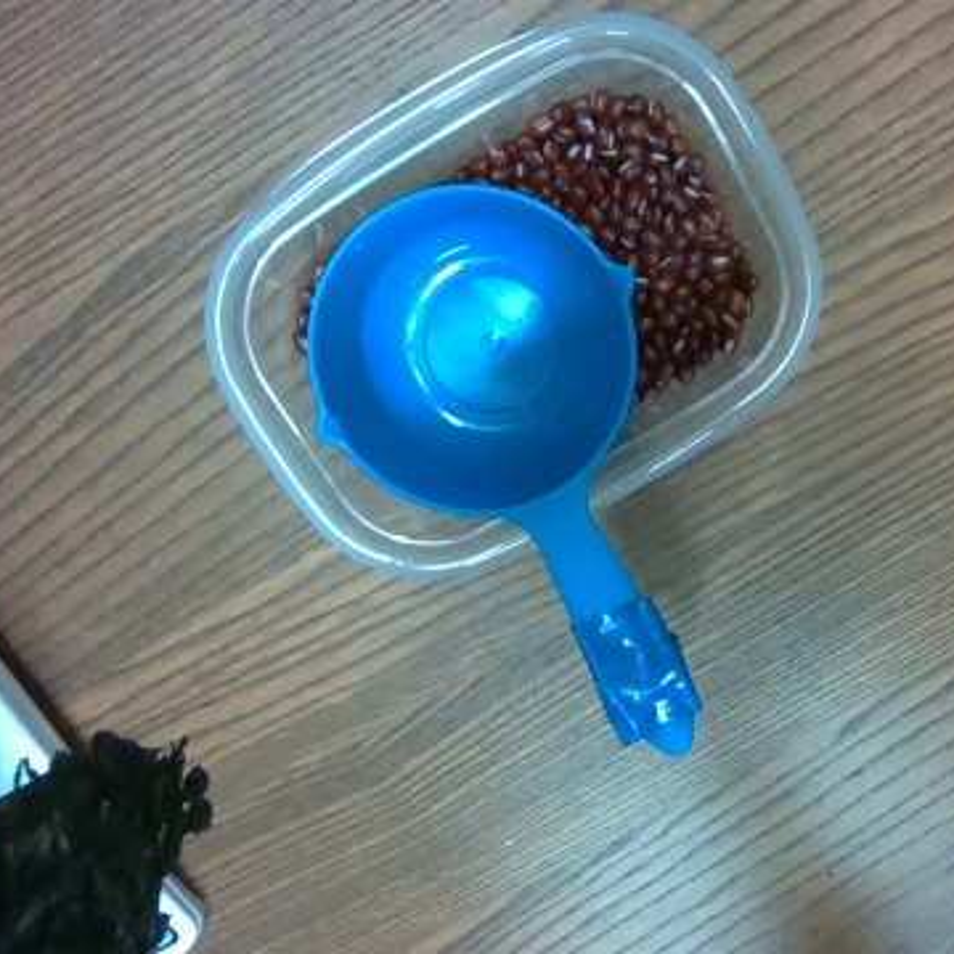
- Gripper aimed at the bowl at <610, 51>, within 3.5 cm? Reply YES or NO.
- NO
- In this wrist-cam shot, is the bright blue scoop at <467, 332> on the left or the right side of the fingers? Reply in plain English.
- Easy: left.
- how far do the fingers have to go forward to get to the bowl at <610, 51>
Reply in plain English.
- About 17.3 cm along the axis.
- How much further along its pointing direction must the tool tip go to reach the level of the bright blue scoop at <467, 332>? Reply in plain English.
- Around 19.0 cm forward.
